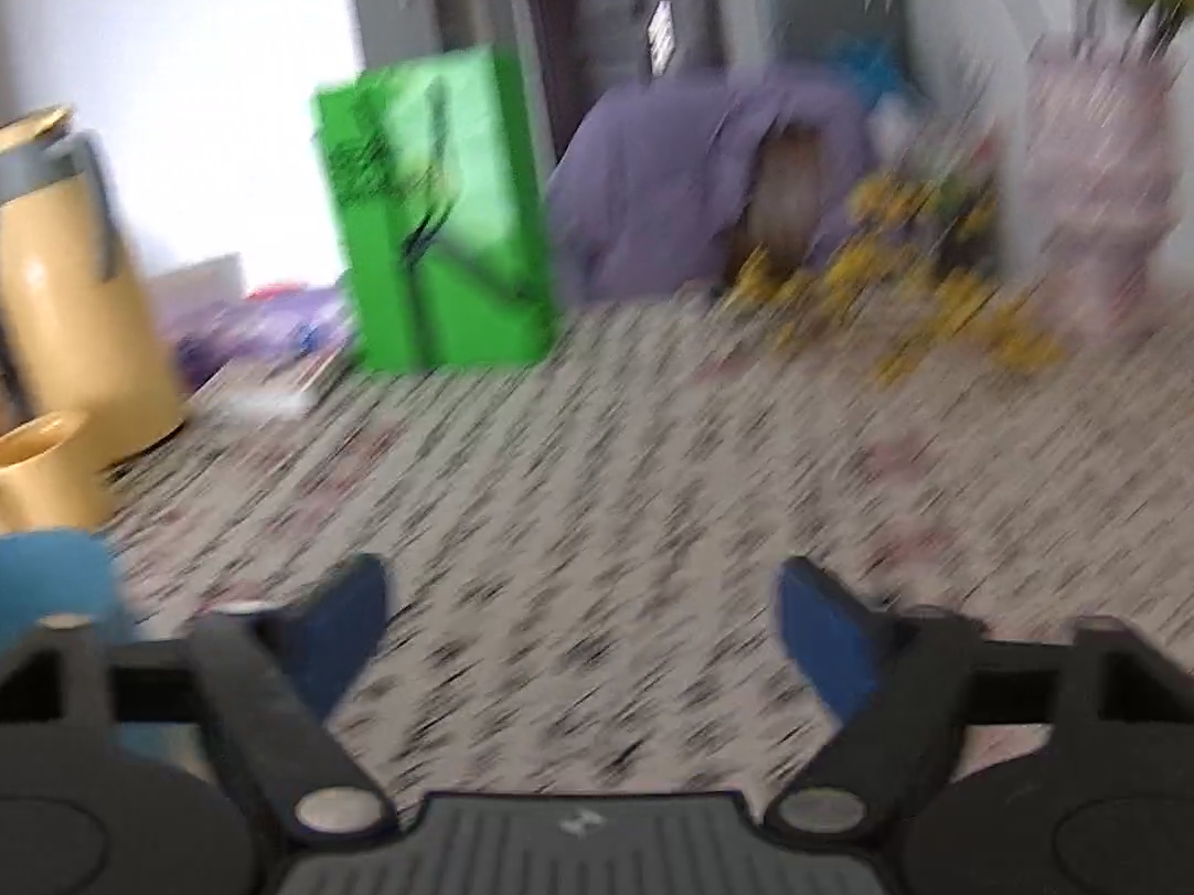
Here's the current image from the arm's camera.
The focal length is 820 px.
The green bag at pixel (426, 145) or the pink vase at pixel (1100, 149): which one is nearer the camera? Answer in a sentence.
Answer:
Between the green bag at pixel (426, 145) and the pink vase at pixel (1100, 149), the one that comes first in depth is the pink vase.
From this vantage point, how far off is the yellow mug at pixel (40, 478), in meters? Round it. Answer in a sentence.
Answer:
The yellow mug at pixel (40, 478) appears at a camera distance of 0.50 meters.
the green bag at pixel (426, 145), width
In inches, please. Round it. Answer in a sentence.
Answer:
Measured across, the green bag at pixel (426, 145) comes to 7 inches.
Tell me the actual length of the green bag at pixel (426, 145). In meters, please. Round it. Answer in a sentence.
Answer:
Based on the photo, the length of the green bag at pixel (426, 145) is estimated at 0.27 meters.
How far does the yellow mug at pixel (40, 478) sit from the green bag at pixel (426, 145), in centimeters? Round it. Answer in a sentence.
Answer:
As the crow flies, the green bag at pixel (426, 145) to the yellow mug at pixel (40, 478) is 41 centimeters.
